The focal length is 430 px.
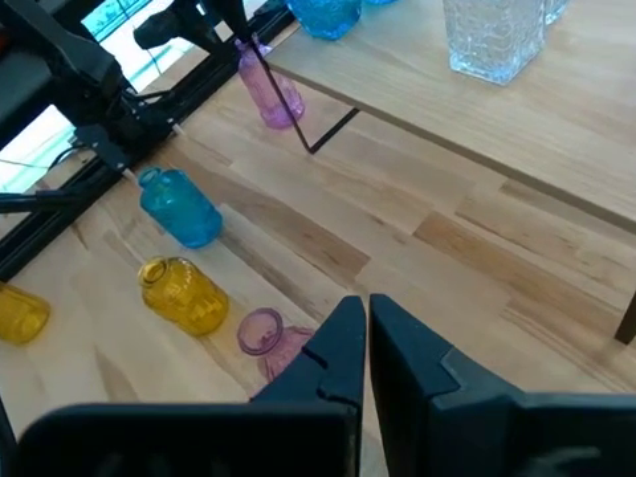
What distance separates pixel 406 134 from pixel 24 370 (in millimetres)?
562

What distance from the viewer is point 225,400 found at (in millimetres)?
422

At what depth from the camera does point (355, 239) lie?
474mm

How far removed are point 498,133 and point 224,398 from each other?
342mm

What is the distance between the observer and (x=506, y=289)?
38.6cm

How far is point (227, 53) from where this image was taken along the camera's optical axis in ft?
1.718

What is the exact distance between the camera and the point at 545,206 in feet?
1.366

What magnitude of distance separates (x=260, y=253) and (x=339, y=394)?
45.5 centimetres

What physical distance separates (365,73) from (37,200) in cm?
53.1

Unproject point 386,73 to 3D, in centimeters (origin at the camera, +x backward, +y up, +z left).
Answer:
(-37.8, 14.6, -6.0)

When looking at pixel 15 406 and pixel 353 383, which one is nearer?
pixel 353 383

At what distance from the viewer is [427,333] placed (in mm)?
82

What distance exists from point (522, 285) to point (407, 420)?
357 mm

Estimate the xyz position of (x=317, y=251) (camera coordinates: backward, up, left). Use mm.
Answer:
(-483, -14, 1)

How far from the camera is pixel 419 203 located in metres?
0.470

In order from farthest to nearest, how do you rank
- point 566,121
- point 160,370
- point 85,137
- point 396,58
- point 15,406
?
point 85,137 > point 15,406 > point 160,370 > point 396,58 > point 566,121

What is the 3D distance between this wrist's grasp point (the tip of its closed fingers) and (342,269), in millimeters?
350

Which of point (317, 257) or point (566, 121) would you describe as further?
point (317, 257)

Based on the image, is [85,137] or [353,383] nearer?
[353,383]

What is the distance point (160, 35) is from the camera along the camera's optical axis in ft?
1.457

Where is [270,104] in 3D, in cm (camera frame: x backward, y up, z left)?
(-60.0, 18.8, 6.6)

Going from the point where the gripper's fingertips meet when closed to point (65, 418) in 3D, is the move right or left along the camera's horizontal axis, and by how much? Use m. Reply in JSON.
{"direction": "left", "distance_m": 0.033}

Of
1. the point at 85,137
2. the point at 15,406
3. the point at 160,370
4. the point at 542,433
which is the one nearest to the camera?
the point at 542,433

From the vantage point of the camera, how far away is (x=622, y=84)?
0.286 metres

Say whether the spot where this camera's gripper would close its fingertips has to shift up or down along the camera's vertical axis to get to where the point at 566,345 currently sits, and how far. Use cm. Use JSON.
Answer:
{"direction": "down", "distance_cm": 6.8}

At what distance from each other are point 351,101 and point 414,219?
0.150m

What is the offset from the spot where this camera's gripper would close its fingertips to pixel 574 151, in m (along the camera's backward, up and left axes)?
(-0.163, 0.074, -0.153)
